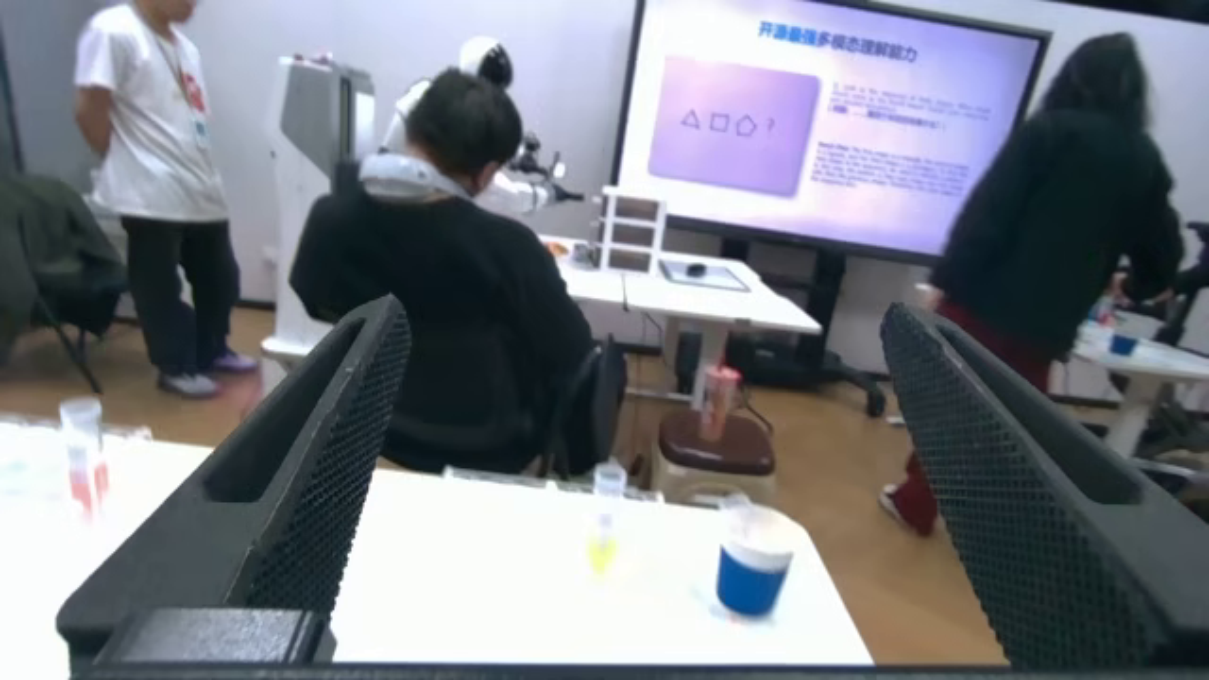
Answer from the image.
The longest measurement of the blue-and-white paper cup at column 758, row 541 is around 4.1 inches.
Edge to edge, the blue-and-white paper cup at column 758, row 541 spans 2.6 inches.
